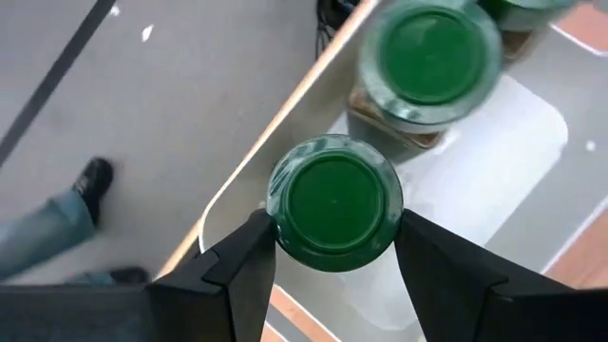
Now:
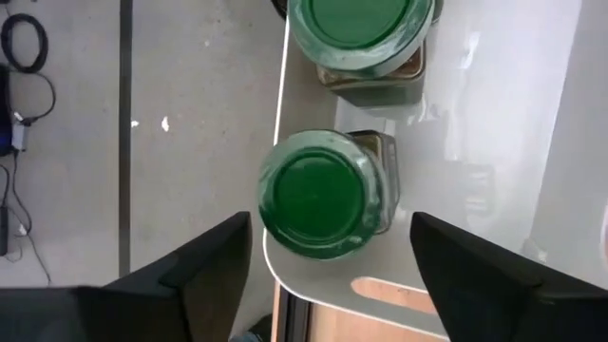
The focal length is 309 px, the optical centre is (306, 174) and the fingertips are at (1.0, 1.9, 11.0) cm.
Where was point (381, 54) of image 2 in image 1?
[412, 115]
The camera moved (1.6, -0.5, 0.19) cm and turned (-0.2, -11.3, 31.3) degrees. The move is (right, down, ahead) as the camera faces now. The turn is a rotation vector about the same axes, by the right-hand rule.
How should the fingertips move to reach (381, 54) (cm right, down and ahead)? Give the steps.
In image 1: (412, 115)
Lens distortion: small
Without the rotation = (412, 115) rotated by (0.2, 11.3, -31.3) degrees = (431, 42)
Shift in x = 431 - 381 = 50 px
Pixels from centre = 431 - 306 = 125 px
Depth = (focal length * move right - pixels from centre * move ahead) / shift = (309 * 1.6 - 125 * 0.19) / 50 = (494.4 - 23.75) / 50 = 470.65 / 50 = 9.4 cm
Right of the camera = (x - centre x) * depth / focal length = (381 - 306) * 9.4 / 309 = 2.3 cm
Down from the camera = (y - centre y) * depth / focal length = (54 - 174) * 9.4 / 309 = -3.7 cm
Offset = (right, down, depth) - fingertips = (2.3, -3.7, 9.4) - (1.0, 1.9, 11.0) = (1.3, -5.6, -1.6) cm
Between the fingers? no
